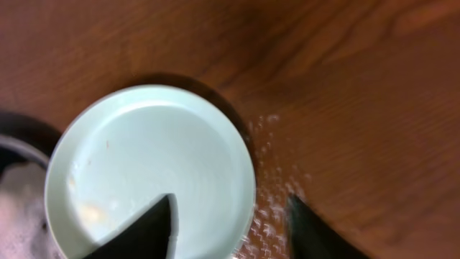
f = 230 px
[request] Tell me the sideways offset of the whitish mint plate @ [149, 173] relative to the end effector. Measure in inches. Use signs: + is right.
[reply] -3.2
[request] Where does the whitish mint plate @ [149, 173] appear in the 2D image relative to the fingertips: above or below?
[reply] above
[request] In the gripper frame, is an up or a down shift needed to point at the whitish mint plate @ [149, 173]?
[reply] down
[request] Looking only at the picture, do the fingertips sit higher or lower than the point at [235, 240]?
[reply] higher
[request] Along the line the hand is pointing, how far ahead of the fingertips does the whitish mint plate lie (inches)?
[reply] 4.9
